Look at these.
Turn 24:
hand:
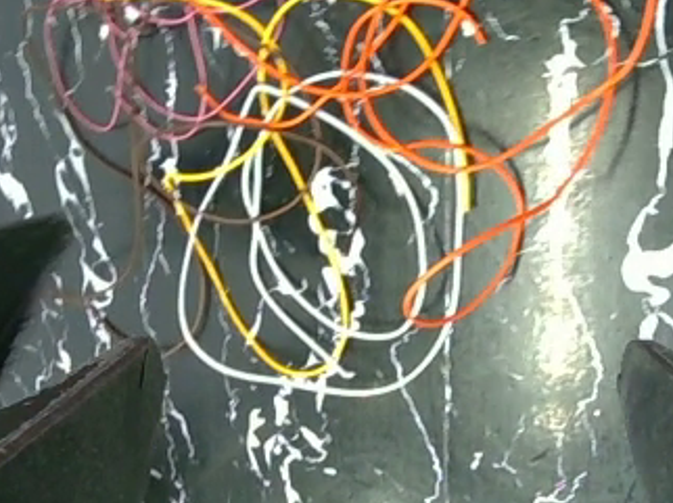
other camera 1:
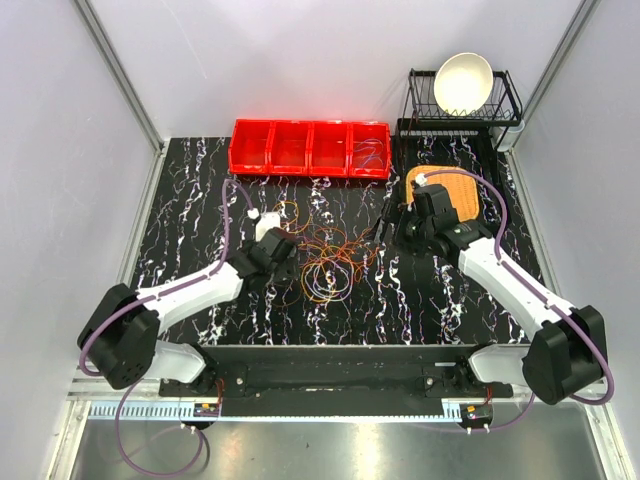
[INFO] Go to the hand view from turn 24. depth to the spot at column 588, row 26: 25 cm
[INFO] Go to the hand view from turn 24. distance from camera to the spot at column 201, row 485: 43 cm
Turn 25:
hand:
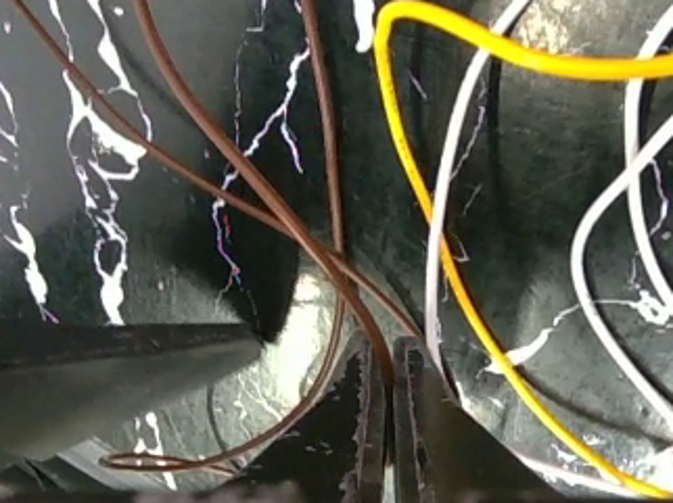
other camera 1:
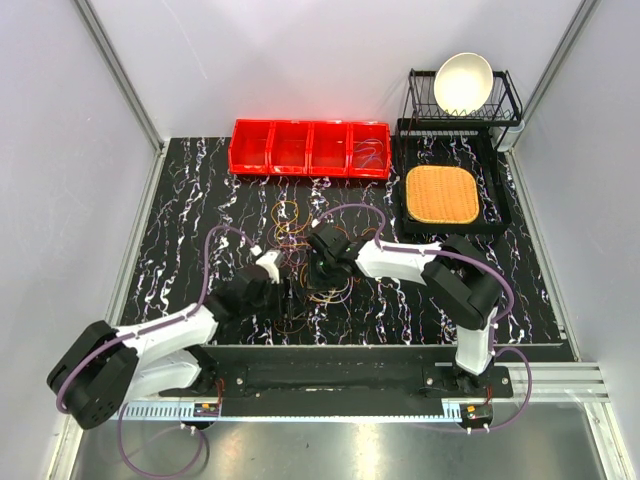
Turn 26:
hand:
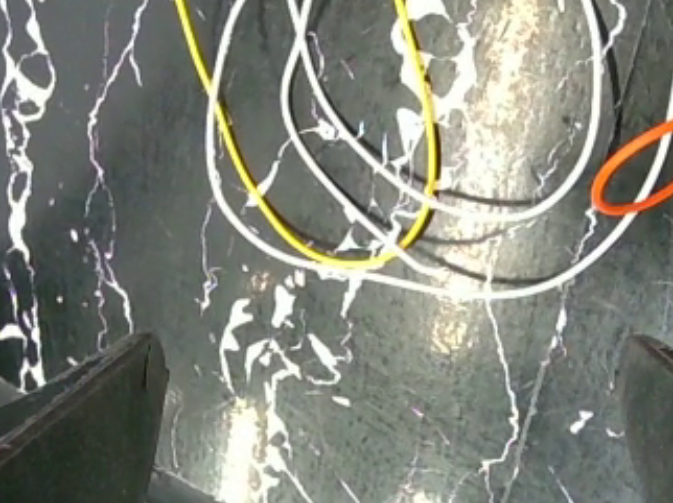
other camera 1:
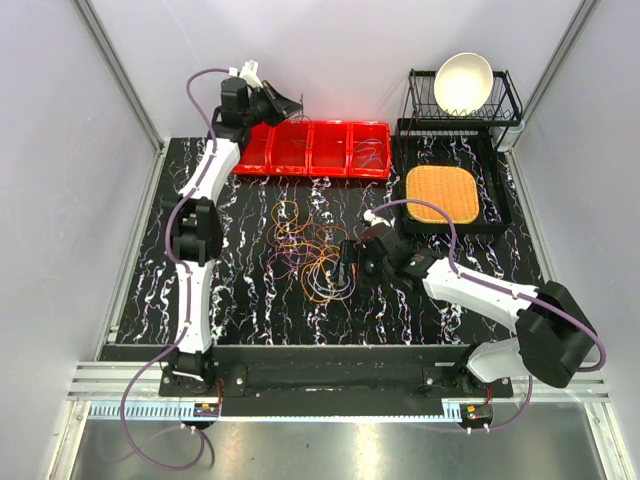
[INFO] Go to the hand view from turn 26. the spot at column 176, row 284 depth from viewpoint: 29 cm
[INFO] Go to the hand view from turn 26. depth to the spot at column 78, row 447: 11 cm
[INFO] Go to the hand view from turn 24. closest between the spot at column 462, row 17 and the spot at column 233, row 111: the spot at column 462, row 17
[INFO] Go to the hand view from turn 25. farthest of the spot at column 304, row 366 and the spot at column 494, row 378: the spot at column 304, row 366
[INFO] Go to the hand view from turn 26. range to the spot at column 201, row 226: 27 cm
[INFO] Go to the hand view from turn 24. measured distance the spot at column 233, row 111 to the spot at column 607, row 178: 16 cm
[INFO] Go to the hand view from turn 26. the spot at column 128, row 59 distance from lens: 27 cm
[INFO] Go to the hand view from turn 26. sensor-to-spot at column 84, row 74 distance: 28 cm
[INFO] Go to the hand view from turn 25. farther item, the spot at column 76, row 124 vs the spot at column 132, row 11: the spot at column 76, row 124
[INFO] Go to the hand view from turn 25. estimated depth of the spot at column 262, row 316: 20 cm
